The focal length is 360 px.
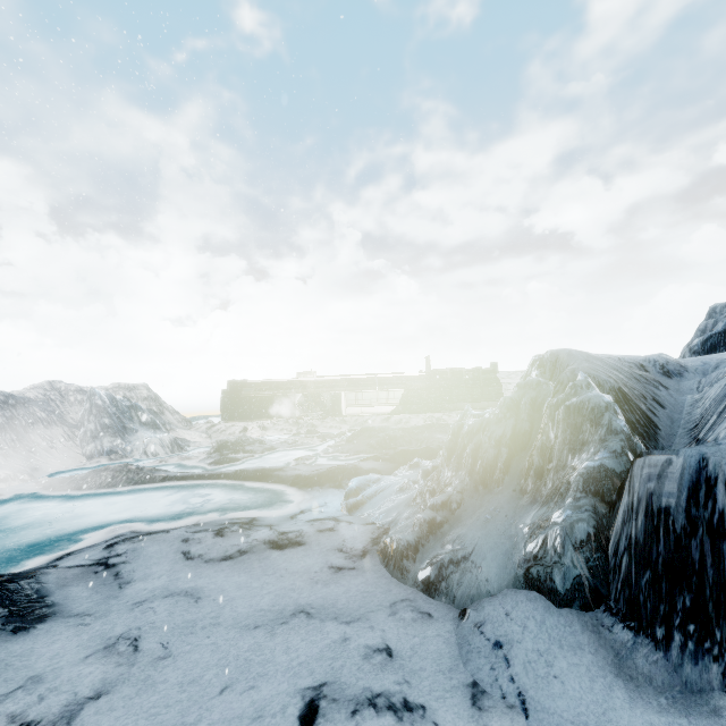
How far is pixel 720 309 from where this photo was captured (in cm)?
3612

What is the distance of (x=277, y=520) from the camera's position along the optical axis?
39.9ft

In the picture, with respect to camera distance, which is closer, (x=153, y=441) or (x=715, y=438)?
(x=715, y=438)

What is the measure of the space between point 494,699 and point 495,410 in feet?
21.2

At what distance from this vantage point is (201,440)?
108 ft

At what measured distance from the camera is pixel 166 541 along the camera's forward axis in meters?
10.4

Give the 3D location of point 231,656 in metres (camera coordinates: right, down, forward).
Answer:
(-2.12, 4.75, 5.88)

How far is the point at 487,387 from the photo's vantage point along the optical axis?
41.5 meters

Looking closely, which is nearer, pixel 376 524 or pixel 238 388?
pixel 376 524

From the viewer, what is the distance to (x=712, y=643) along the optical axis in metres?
4.15

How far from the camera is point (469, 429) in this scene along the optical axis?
10.0 m

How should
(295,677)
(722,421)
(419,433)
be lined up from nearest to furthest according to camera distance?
(295,677) → (722,421) → (419,433)

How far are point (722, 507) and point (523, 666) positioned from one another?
333cm

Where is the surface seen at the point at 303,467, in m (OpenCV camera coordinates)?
(-3.13, 5.51, 19.08)

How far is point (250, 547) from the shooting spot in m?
9.73

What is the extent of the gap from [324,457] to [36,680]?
1852 cm

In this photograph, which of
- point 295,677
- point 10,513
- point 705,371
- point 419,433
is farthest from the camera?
point 419,433

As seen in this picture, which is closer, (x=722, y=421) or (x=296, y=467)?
(x=722, y=421)

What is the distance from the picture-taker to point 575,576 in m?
5.71

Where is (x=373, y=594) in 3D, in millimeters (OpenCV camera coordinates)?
(224, 4828, 7555)

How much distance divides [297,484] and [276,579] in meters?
8.33

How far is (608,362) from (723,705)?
26.8 feet

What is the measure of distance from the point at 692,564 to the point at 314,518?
9.48m
